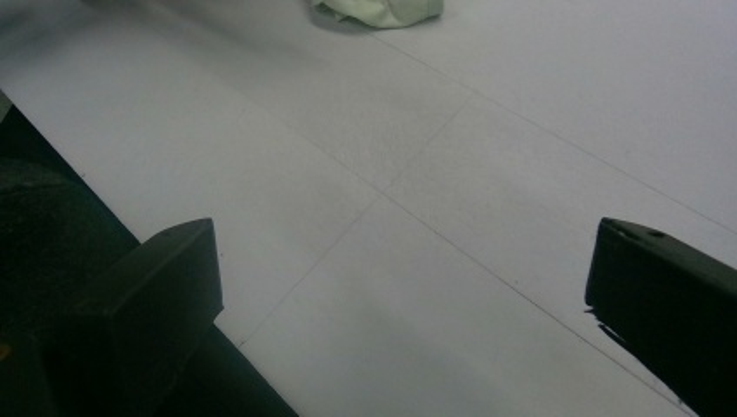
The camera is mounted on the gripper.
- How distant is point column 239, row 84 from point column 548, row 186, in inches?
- 8.2in
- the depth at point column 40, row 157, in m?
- 0.248m
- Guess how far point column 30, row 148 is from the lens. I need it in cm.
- 25.2cm
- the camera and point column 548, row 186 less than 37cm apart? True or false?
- true
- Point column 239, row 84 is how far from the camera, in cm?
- 25.9cm
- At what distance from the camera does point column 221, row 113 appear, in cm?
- 24.9cm
